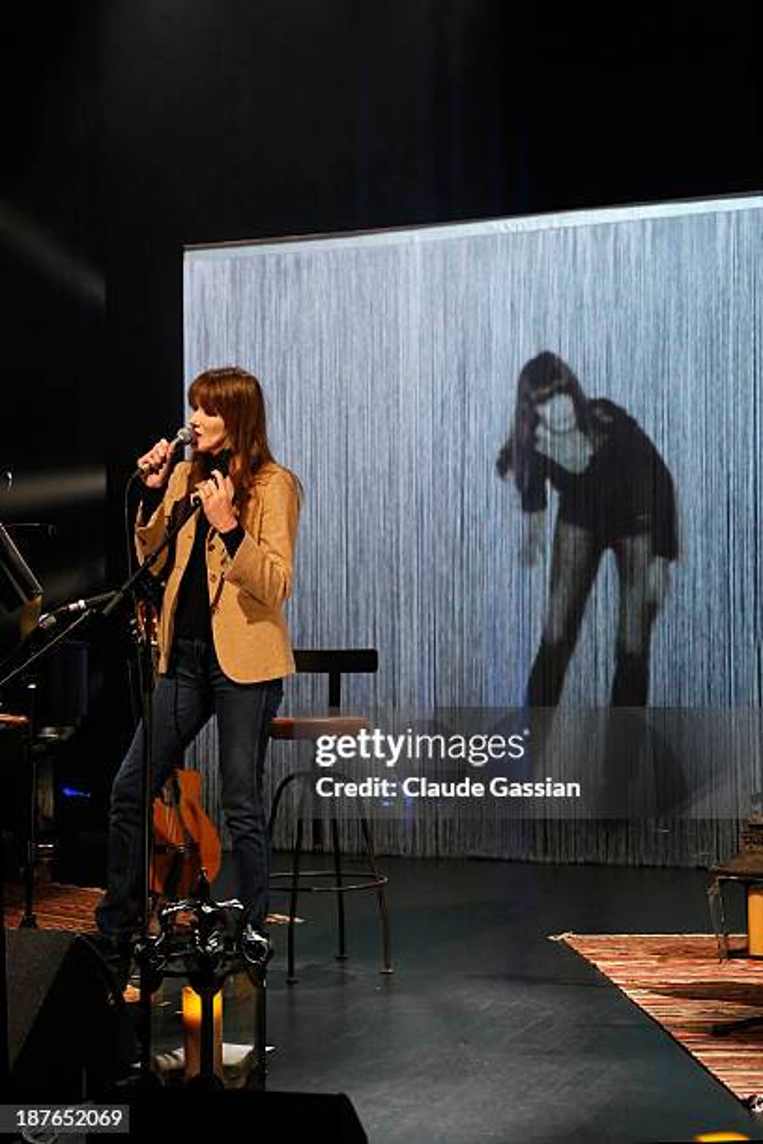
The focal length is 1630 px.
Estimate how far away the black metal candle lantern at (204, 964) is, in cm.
276.6
